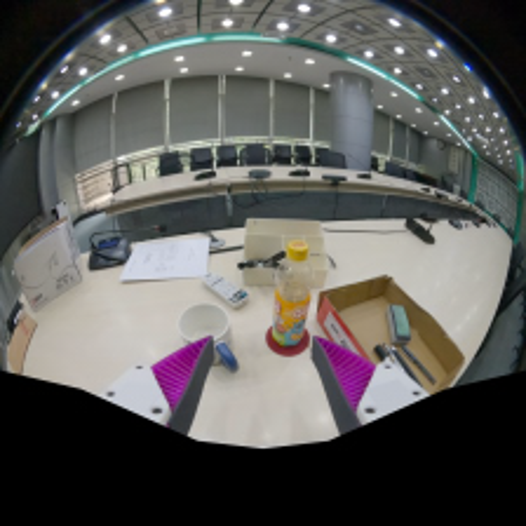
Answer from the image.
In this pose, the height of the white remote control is 25 millimetres.
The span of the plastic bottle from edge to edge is 54 millimetres.
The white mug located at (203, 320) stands 74 millimetres high.
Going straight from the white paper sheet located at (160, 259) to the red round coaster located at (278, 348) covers 472 millimetres.
